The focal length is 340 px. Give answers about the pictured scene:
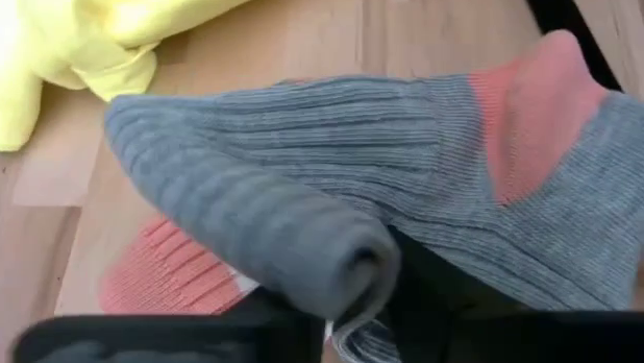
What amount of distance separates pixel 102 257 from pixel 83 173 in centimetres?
3.8

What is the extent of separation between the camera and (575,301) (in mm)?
93

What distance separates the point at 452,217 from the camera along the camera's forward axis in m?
0.107

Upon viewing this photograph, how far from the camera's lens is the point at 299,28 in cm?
15.2

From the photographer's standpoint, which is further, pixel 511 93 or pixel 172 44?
pixel 172 44

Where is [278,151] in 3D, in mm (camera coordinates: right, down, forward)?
(-15, -10, 119)

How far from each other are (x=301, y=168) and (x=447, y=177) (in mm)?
49

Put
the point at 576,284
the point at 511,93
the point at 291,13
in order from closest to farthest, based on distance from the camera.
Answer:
1. the point at 576,284
2. the point at 511,93
3. the point at 291,13

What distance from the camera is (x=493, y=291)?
0.064 m

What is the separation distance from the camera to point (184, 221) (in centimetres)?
9.8

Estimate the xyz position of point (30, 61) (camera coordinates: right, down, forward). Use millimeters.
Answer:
(-121, -50, 141)

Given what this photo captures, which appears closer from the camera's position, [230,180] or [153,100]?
[230,180]

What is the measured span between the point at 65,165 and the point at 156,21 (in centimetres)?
7.0

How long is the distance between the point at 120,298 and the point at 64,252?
0.037m

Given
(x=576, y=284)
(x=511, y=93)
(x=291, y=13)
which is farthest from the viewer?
(x=291, y=13)

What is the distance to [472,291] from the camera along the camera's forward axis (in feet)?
0.208

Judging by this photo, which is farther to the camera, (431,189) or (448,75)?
(448,75)

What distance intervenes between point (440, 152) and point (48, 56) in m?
0.161

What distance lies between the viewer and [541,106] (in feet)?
0.372

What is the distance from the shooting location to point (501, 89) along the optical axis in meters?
0.119

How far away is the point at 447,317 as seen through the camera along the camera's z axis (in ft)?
0.196

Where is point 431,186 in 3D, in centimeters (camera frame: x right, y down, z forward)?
(3.7, 0.2, 11.1)
